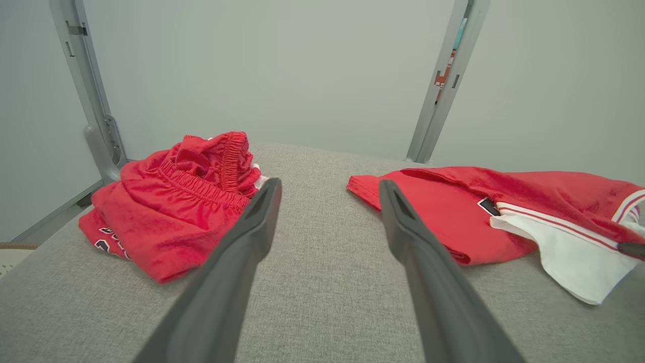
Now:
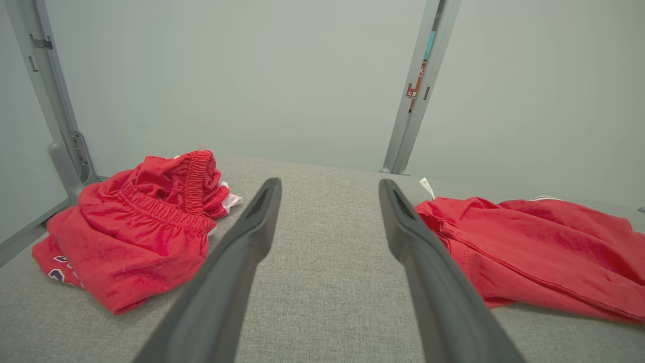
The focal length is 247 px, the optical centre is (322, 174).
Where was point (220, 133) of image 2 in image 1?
[245, 119]
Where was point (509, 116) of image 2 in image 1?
[544, 107]
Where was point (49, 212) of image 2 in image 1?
[83, 192]
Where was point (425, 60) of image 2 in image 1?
[454, 50]
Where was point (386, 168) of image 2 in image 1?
[410, 156]
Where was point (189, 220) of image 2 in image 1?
[227, 197]
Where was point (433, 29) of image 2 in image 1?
[465, 16]
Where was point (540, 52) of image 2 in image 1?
[581, 39]
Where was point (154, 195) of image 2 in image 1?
[193, 173]
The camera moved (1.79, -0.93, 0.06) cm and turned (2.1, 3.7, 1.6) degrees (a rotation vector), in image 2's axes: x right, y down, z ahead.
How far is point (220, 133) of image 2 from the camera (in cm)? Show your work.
Match in image 1: (245, 119)
Lens distortion: small
Without the rotation = (245, 119) rotated by (-2.1, -3.7, -1.6) degrees = (226, 130)
Shift in x = 226 − 220 = 6 px, too small to triangulate
Estimated depth ≈ 73.2 cm
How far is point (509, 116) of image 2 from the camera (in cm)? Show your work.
Match in image 1: (544, 107)
Lens distortion: too large to triangulate
Estimated depth ≈ 69.7 cm
